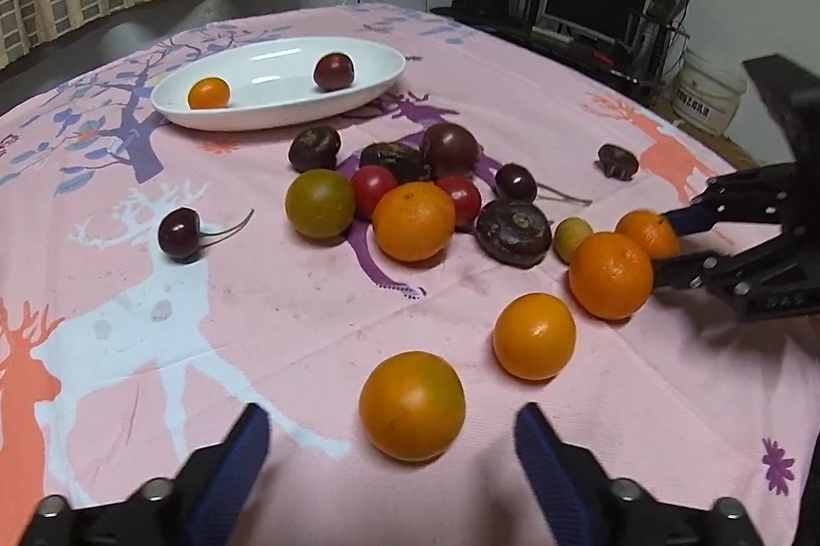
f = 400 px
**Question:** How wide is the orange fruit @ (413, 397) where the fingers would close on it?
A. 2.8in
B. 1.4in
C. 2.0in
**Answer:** B

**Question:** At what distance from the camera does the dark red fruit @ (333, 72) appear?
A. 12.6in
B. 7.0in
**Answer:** A

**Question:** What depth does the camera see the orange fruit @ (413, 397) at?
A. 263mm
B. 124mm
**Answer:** B

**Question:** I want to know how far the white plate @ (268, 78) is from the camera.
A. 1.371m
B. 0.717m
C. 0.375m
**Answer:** C

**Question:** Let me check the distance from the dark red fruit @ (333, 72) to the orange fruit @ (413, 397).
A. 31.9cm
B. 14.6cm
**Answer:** A

